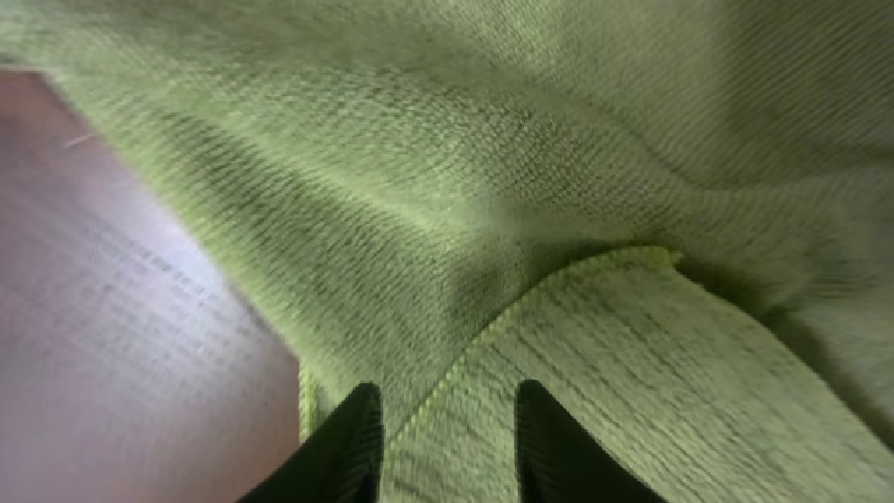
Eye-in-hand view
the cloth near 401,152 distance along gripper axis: 3.5 centimetres
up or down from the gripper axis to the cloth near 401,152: up
